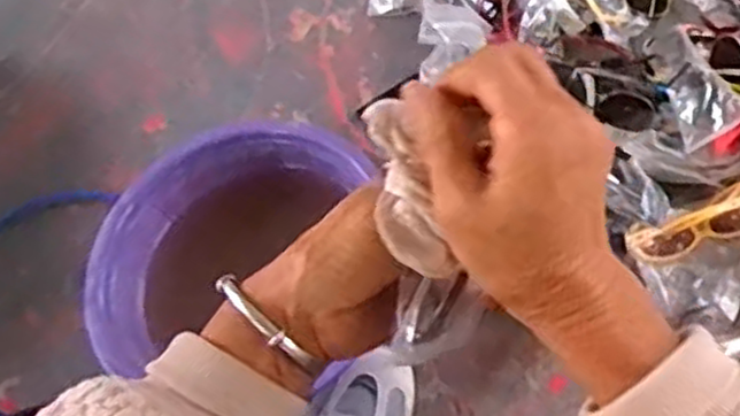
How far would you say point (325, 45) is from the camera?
104.8cm

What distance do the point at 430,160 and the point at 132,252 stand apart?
0.638 metres

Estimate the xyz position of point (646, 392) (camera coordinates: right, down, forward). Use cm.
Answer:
(10.4, 6.9, 30.6)

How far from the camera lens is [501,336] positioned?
851 millimetres

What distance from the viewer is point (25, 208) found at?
102.2cm

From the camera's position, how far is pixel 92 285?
87.0cm

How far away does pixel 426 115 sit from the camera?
32.7 cm

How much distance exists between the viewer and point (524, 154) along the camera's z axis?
0.979 feet

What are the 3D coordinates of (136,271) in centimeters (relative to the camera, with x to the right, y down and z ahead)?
(-22.5, 5.8, 90.9)

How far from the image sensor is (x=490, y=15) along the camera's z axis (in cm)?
97.8

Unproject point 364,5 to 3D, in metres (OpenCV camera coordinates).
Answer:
(-0.004, -0.264, 1.066)

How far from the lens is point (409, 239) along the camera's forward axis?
34.3 cm

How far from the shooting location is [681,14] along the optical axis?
3.096 feet

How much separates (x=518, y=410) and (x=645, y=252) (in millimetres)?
199

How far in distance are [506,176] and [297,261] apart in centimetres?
11.6

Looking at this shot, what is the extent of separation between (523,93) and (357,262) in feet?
0.370
